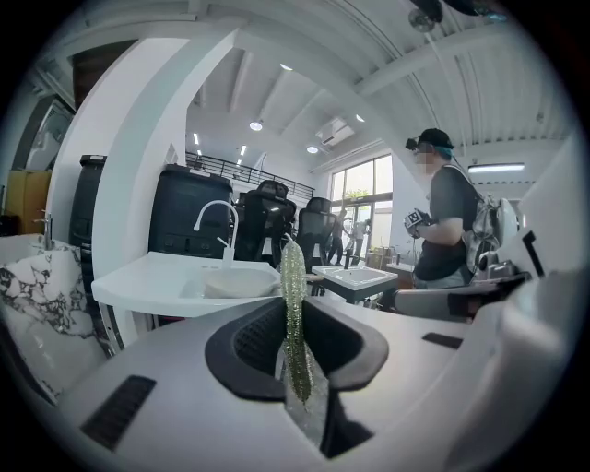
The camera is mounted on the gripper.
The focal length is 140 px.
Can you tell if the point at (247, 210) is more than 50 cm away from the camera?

yep

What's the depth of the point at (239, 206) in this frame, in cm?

166 cm

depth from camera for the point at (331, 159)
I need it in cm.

585 cm

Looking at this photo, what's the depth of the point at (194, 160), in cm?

422 cm

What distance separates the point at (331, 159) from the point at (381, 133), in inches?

182 in

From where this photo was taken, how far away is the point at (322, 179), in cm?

703 cm

